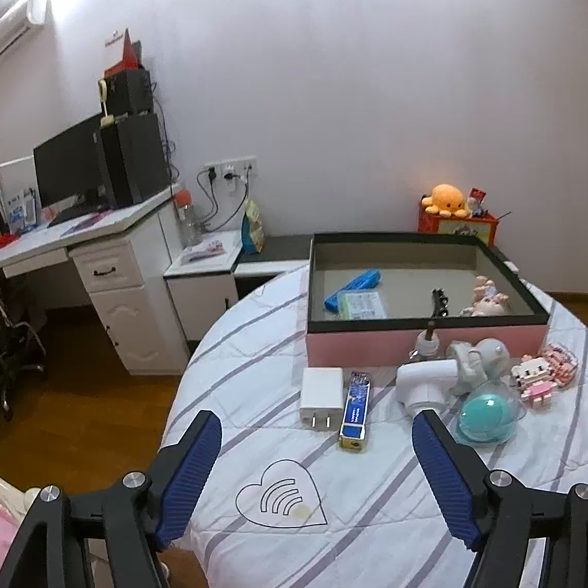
<question>With sorted(objs, key=lambda o: o.x), would the monitor located at (69, 160) appear after or before a detection at the image's centre column?</question>
<answer>before</answer>
<question>Which of the white charger located at (320, 391) or the monitor located at (69, 160) could the wrist camera touch with a shorter straight move?</question>
<answer>the white charger</answer>
<question>Using screen coordinates where y increases downward, is the dy needed to move a cursor from the monitor located at (69, 160) to the white charger located at (320, 391) negative or positive?</question>
<answer>positive</answer>
<question>From the camera's view, the space between the monitor located at (69, 160) and the white charger located at (320, 391) lies on which side of the monitor located at (69, 160), right or left?</question>
<answer>right</answer>
<question>Pulled directly away from the camera, would the white charger located at (320, 391) lead the way ahead of the monitor located at (69, 160)?</question>
<answer>no</answer>
<question>Sweeping upward from the bottom border of the picture, would the monitor located at (69, 160) be reached before the white charger located at (320, 391)?</question>
<answer>no</answer>
